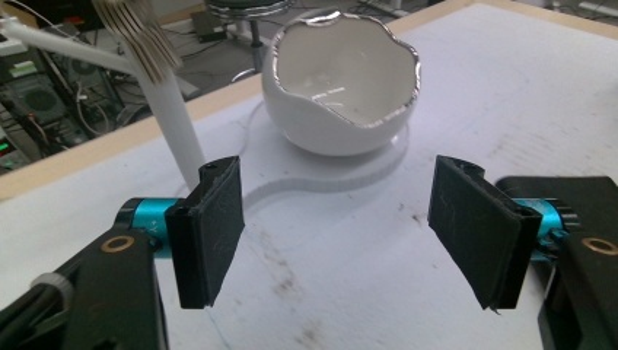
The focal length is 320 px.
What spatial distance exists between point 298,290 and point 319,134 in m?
0.117

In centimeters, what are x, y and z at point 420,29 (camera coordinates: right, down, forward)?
(18.1, -23.6, 51.2)

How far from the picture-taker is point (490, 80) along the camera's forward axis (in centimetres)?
40.1

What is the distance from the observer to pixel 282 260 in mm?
239

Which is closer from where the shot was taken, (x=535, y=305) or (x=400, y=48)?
(x=535, y=305)

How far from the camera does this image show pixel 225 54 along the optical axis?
1.855 metres

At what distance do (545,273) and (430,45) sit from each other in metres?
0.363

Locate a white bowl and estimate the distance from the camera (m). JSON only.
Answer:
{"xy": [343, 80], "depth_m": 0.321}

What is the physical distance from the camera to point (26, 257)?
0.249 meters

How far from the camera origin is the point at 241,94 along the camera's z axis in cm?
43.1

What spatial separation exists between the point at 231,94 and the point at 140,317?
415mm

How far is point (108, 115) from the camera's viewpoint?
1.379 metres

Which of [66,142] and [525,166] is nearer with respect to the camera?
[525,166]

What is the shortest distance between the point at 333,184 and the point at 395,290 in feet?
0.332

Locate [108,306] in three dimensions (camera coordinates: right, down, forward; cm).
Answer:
(-3.3, 2.2, 5.2)

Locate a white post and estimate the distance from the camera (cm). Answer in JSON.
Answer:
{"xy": [172, 115], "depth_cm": 19.9}

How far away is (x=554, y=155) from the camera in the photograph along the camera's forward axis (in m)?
0.307

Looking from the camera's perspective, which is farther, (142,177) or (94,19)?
(94,19)

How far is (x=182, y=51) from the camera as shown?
74.74 inches

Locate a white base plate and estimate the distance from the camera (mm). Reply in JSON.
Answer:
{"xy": [321, 181], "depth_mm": 277}
